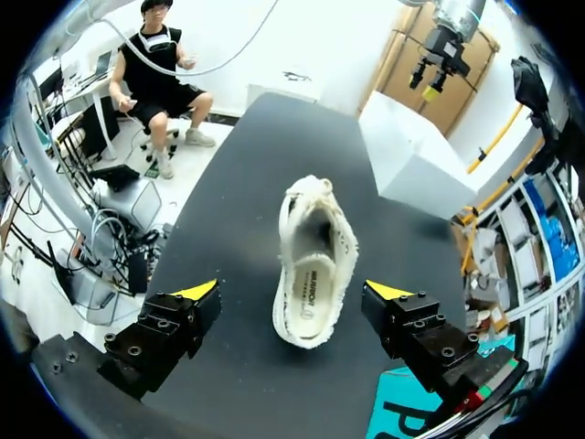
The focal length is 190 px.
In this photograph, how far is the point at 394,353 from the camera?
6.2 cm

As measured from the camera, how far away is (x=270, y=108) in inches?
20.79

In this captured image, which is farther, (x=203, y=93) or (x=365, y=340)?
(x=203, y=93)

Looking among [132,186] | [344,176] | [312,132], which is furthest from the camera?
[132,186]

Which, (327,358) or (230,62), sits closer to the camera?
(327,358)

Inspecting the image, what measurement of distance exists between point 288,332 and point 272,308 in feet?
0.17

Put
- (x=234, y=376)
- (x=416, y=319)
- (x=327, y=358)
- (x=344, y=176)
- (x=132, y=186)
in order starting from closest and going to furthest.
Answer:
(x=416, y=319)
(x=234, y=376)
(x=327, y=358)
(x=344, y=176)
(x=132, y=186)

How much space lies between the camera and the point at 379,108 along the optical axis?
18.24 inches

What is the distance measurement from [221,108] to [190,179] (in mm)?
773

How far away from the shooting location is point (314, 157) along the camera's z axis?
0.44 meters

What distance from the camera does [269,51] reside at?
101.6 cm

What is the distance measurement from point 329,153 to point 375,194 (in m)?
0.15

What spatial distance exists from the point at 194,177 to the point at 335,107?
46.47 inches

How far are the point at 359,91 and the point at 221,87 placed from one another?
1.12m

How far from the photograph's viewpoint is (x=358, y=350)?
0.23m

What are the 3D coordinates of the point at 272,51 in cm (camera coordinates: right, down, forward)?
(-15.4, -120.5, 101.6)

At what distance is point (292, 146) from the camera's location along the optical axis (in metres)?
0.44

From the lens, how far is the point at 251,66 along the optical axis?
112.1 centimetres

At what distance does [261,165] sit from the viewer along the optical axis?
1.254ft

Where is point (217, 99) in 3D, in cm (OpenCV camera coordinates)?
(-67.3, -103.5, 136.9)

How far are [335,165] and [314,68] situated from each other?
1.16 metres

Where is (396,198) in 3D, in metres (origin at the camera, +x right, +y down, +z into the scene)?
(0.249, -0.045, 0.423)

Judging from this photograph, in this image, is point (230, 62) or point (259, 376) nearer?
point (259, 376)
